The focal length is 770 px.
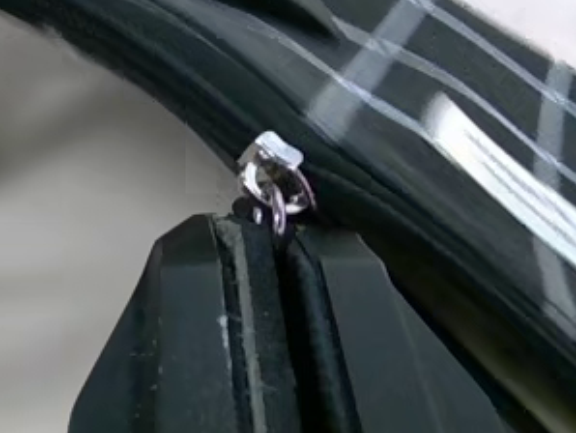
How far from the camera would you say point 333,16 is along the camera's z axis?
13.3cm

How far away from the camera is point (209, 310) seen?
0.069m

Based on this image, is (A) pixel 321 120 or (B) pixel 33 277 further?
(B) pixel 33 277

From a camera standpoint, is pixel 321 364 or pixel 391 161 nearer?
pixel 321 364

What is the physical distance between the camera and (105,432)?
0.061 metres

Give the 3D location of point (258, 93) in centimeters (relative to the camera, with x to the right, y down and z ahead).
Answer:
(-0.4, -1.6, 10.1)

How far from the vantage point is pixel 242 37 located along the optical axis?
0.109 metres

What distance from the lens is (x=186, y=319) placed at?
0.222 ft

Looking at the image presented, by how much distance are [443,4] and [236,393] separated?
136 millimetres

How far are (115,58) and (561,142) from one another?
0.299 feet

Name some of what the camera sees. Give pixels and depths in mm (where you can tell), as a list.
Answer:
- white label (563, 219): 131 mm
- small silver zipper ring (271, 176)

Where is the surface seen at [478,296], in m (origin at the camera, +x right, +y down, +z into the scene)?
(0.023, 0.010, 0.099)

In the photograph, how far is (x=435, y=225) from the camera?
9.8 cm

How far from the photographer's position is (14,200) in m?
0.173

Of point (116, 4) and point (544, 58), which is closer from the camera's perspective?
point (116, 4)

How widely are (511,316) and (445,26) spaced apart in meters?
0.085

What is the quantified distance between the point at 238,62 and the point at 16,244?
90 millimetres

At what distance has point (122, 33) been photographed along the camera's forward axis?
10.2cm
